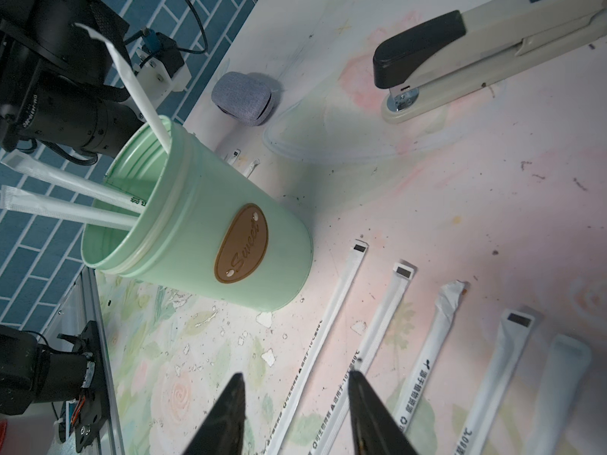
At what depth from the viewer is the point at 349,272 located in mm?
227

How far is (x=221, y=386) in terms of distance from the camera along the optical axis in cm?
25.8

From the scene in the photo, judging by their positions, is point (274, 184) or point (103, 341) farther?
point (103, 341)

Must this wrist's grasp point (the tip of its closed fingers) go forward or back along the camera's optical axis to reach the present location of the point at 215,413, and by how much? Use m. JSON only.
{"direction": "back", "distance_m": 0.023}

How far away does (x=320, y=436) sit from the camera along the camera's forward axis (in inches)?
7.55

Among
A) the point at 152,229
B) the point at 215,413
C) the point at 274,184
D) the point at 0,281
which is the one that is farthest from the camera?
the point at 0,281

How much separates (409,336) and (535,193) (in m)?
0.123

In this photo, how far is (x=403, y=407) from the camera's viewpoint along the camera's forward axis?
0.565ft

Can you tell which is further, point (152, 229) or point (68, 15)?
point (68, 15)

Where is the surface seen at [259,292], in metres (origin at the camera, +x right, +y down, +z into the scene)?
(-0.038, 0.053, 0.218)

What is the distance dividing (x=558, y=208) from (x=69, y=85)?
37.1cm

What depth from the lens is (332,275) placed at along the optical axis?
23.8 centimetres

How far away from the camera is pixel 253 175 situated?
359mm

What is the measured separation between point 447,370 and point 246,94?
1.288 ft

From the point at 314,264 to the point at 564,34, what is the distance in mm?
245

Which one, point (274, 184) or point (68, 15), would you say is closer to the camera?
point (68, 15)

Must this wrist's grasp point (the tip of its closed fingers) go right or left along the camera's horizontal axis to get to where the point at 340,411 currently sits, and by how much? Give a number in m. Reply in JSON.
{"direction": "right", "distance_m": 0.032}

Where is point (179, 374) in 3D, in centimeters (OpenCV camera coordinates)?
(-15.0, 16.6, 29.7)

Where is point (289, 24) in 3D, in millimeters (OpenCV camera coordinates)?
(-26, -333, 462)

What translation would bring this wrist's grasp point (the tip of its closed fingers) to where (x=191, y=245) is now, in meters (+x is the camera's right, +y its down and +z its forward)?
(-0.065, -0.043, 0.062)

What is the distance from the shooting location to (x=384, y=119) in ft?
0.891

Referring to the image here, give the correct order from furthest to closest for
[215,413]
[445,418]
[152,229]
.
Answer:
[445,418] > [152,229] > [215,413]

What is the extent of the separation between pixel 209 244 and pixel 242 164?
245 mm

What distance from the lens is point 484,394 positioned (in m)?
0.155

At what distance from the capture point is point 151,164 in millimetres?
208

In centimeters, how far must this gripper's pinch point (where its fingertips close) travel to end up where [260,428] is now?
17.2

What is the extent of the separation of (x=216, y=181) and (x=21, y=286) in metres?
0.705
